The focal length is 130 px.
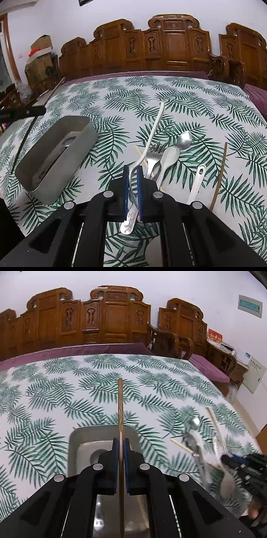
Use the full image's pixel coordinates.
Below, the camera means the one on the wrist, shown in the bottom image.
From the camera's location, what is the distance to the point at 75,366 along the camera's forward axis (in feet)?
1.59

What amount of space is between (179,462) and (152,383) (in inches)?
11.67

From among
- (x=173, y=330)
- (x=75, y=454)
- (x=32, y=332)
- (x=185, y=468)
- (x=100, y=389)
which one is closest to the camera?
(x=75, y=454)

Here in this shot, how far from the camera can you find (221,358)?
44.15 inches

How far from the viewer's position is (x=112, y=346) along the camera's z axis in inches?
41.52

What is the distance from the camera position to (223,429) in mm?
336

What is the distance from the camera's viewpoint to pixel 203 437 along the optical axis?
30.3 centimetres

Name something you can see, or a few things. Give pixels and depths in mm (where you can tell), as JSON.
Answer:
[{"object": "chopstick", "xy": [120, 402]}, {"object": "metal container", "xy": [80, 435], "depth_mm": 218}]

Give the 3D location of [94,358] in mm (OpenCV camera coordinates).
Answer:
(-181, -219, 554)

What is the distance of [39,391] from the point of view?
13.46 inches

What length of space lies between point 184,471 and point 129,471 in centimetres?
21.3

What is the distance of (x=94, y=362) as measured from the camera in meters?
0.52

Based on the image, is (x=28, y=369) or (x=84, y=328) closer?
(x=28, y=369)

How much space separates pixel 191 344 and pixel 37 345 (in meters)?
1.40

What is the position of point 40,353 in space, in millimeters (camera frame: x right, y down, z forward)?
(-837, -483, 859)

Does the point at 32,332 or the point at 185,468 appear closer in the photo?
the point at 185,468

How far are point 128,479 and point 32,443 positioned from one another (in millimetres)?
273

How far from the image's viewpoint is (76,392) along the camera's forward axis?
362mm
